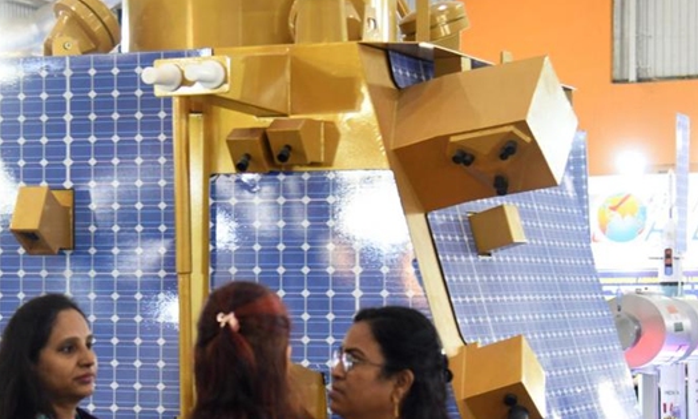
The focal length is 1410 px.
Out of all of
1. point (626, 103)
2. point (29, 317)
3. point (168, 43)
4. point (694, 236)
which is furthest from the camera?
point (626, 103)

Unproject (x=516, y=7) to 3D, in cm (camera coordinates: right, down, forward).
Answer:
(325, -393, 2752)

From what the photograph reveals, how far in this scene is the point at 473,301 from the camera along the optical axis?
4.92 meters

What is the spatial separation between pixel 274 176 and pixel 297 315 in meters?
0.47

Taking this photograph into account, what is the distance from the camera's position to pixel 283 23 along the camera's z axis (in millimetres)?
5244

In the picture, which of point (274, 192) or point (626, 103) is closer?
point (274, 192)

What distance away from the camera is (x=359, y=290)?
464 cm

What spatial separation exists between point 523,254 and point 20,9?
19109 millimetres

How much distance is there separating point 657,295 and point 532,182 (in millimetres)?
4159

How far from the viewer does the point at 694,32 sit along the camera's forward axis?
87.1ft

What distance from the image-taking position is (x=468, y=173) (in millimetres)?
4720

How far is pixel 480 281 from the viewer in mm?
5041

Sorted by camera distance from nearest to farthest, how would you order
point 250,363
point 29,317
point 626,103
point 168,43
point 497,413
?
point 250,363, point 29,317, point 497,413, point 168,43, point 626,103

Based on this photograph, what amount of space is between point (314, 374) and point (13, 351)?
43.9 inches

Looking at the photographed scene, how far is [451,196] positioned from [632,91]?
892 inches

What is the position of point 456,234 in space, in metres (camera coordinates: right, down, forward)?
(0.38, 0.09, 5.06)

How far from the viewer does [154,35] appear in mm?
5427

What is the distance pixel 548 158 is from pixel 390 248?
1.95ft

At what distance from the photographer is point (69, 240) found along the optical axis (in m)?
4.84

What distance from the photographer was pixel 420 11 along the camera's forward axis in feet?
16.7

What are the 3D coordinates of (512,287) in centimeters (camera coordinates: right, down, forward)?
(60, 29, 525)

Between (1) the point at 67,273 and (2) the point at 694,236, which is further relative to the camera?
(2) the point at 694,236
